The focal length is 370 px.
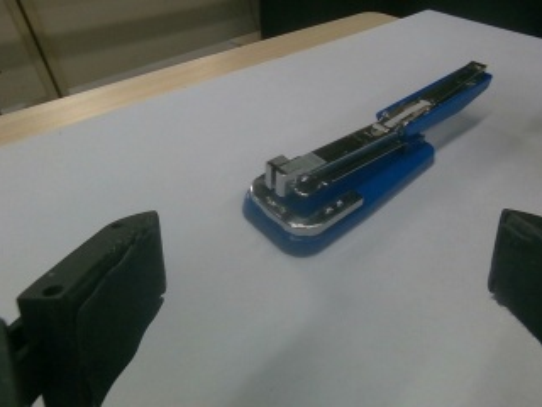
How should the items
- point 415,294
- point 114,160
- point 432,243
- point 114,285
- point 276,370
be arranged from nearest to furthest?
point 114,285 → point 276,370 → point 415,294 → point 432,243 → point 114,160

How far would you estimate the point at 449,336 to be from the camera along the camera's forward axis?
157 mm

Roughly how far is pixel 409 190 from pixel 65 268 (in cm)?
20.4

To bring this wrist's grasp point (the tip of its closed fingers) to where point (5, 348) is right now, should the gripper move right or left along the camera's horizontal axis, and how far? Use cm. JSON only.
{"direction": "left", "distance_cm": 5.4}

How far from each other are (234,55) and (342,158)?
0.306 m

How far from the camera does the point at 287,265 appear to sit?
0.188m

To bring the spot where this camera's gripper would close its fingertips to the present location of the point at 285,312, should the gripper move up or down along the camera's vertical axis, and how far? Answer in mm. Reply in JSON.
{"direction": "down", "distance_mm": 42}

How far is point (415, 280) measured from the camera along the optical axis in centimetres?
17.9

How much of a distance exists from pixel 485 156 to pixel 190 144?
8.31 inches

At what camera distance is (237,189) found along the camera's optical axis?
0.232 m

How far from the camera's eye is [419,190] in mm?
228

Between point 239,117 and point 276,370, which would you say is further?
point 239,117

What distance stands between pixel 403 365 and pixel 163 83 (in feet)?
1.171

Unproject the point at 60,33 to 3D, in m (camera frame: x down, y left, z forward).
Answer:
(-0.543, 0.671, 1.197)

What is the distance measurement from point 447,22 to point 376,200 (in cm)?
39.3

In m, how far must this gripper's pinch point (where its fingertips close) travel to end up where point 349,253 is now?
0.086

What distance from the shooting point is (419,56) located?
38.7 cm

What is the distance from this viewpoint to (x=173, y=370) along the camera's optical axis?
15.0 centimetres

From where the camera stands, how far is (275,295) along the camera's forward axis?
175 millimetres

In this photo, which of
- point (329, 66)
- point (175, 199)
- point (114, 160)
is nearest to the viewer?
point (175, 199)

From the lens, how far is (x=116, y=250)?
0.075 metres

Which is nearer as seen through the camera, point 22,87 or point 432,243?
point 432,243

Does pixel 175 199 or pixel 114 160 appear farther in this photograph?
pixel 114 160

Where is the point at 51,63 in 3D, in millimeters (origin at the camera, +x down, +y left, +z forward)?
(-454, 711, 1221)

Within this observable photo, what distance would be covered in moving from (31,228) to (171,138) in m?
0.108

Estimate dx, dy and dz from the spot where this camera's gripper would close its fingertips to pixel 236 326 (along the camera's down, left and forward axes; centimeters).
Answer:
(4.7, 3.0, 5.1)

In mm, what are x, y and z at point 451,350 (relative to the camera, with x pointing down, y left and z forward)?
(63, -77, 153)
